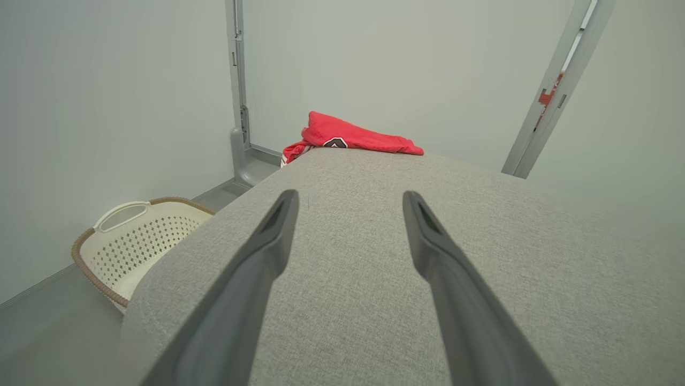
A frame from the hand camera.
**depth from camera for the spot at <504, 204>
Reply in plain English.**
The spot at <504, 204> has a depth from the camera of 369 millimeters.

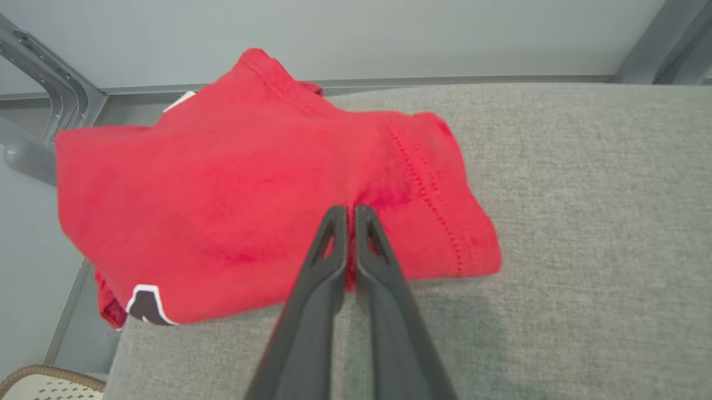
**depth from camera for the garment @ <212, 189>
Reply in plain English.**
The garment @ <212, 189> has a depth from the camera of 152 millimeters.

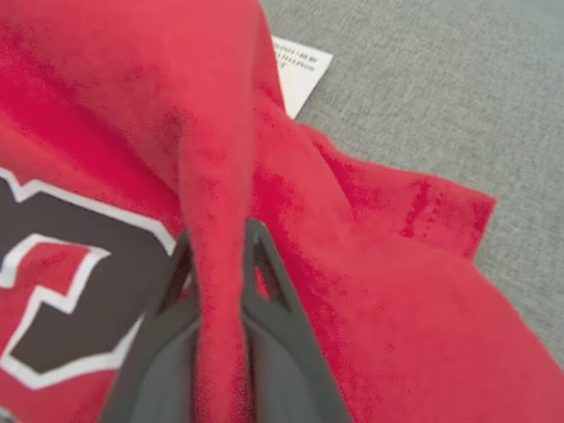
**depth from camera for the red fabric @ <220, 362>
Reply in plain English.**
The red fabric @ <220, 362> has a depth from the camera of 74 millimeters.

